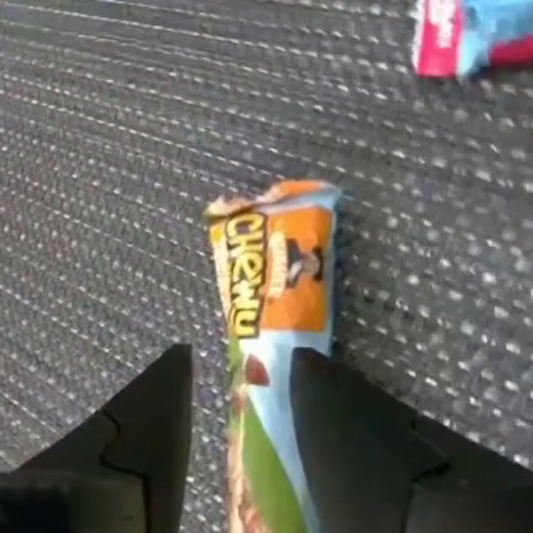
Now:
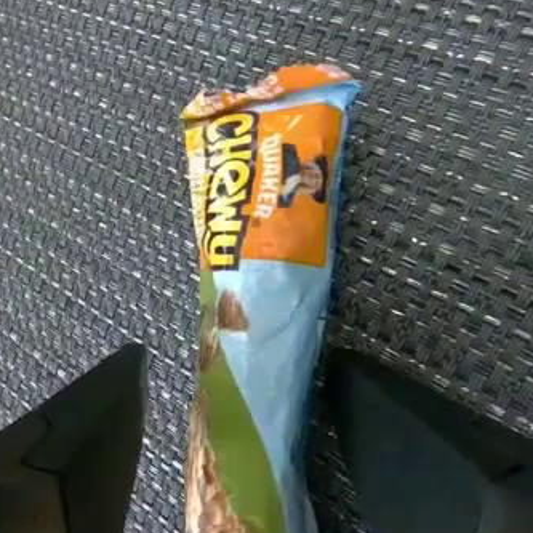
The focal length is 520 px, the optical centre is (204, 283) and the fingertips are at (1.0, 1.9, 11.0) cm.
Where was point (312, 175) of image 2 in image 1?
[311, 261]
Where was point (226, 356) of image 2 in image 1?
[254, 405]
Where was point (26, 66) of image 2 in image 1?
[71, 169]
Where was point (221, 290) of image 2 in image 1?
[247, 354]
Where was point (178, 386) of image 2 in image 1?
[215, 431]
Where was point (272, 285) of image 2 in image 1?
[286, 349]
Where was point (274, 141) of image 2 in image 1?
[280, 237]
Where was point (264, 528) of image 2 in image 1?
out of view
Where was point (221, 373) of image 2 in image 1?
[251, 419]
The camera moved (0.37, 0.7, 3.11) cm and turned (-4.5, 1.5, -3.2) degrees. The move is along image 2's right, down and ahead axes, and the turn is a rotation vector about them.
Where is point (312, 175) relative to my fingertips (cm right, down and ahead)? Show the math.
Match in image 1: (311, 261)
Lens distortion: small
Corrected for the turn = (311, 261) rotated by (4.5, -1.5, 3.2) degrees = (300, 226)
Disparity in y = 226 − 175 = 51 px
Pixels from centre = 226 − 283 = -57 px
Depth = (focal length × move down − pixels from centre × move ahead) / disparity = (520 × 0.7 − (-57) × 3.11) / 51 = (364 − (-177.27)) / 51 = 541.27 / 51 = 10.6 cm
Right of the camera = (x − centre x) × depth / focal length = (312 − 204) × 10.6 / 520 = 2.2 cm
Down from the camera = (y − centre y) × depth / focal length = (175 − 283) × 10.6 / 520 = -2.2 cm
Offset = (right, down, depth) − fingertips = (2.2, -2.2, 10.6) − (1.0, 1.9, 11.0) = (1.2, -4.1, -0.4) cm
Between the fingers? no
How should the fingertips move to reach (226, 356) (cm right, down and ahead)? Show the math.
Match in image 1: (254, 405)
Lens distortion: small
Corrected for the turn = (254, 405) rotated by (4.5, -1.5, 3.2) degrees = (234, 365)
Disparity in y = 365 − 356 = 9 px, too small to triangulate
Depth by eye ≈ 9.9 cm
Right of the camera = (x − centre x) × depth / focal length = (226 − 204) × 9.9 / 520 = 0.4 cm
Down from the camera = (y − centre y) × depth / focal length = (356 − 283) × 9.9 / 520 = 1.4 cm
Offset = (right, down, depth) − fingertips = (0.4, 1.4, 9.9) − (1.0, 1.9, 11.0) = (-0.6, -0.5, -1.1) cm
Between the fingers? yes
